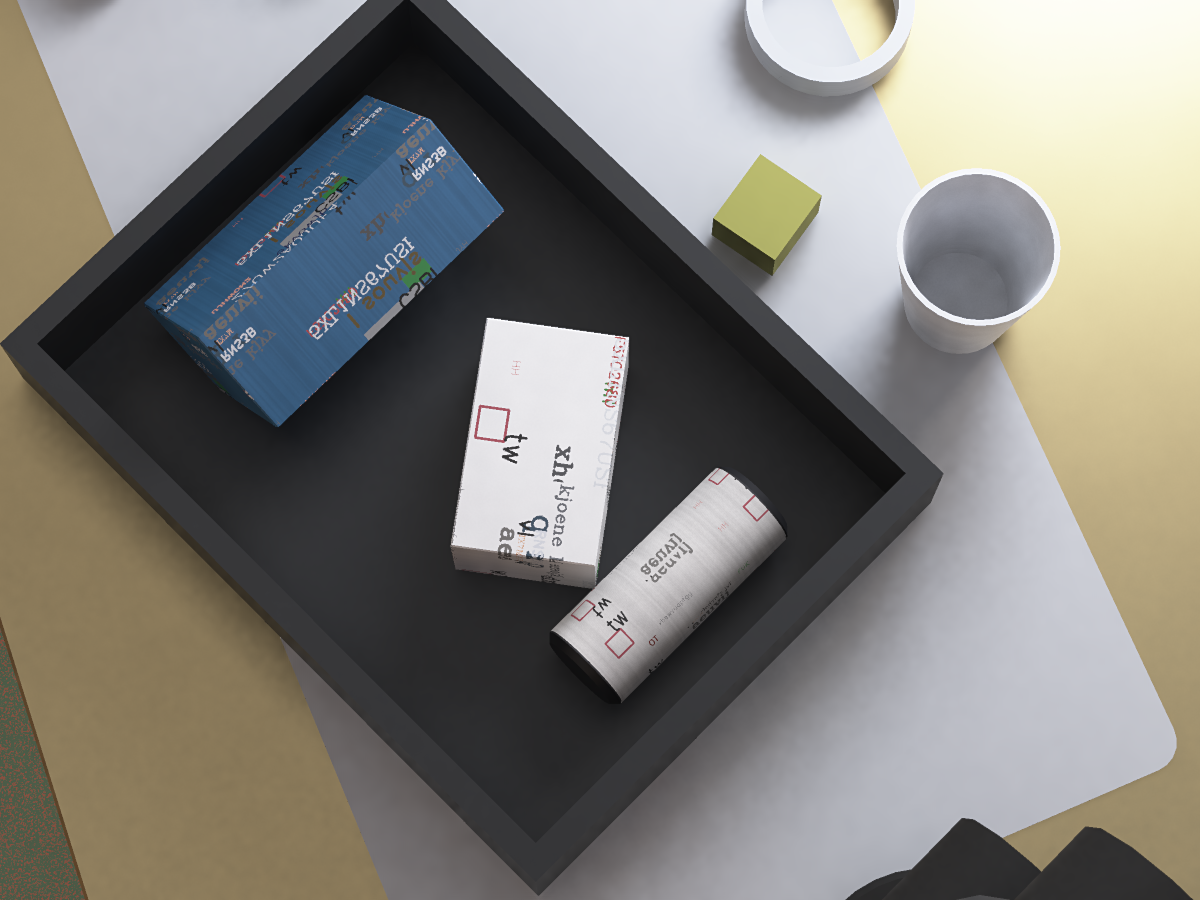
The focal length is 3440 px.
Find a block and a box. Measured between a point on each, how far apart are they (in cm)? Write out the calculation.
Block: pixel (766, 214), depth ≈ 187.1 cm
Box: pixel (540, 453), depth ≈ 180.5 cm
Offset across the image ≈ 17.8 cm
Depth offset = 187.1 - 180.5 = 6.6 cm
Distance = √(offset across the image² + depth offset²) = √(17.8² + 6.6²) = 19.0 cm
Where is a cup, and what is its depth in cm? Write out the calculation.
Location: (974, 257)
Opposite edges: (905, 312), (1037, 194)
Size in the image = √((1037 - 905)² + (312 - 194)²) = 177 px
Actual size ≈ 9.5 cm
Distance from the camera = focal length · actual size / size in the image = 3440 · 9.5 / 177 = 184.6 cm
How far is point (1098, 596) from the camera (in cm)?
185.6
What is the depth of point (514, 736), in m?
1.837
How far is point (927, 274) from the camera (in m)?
1.893
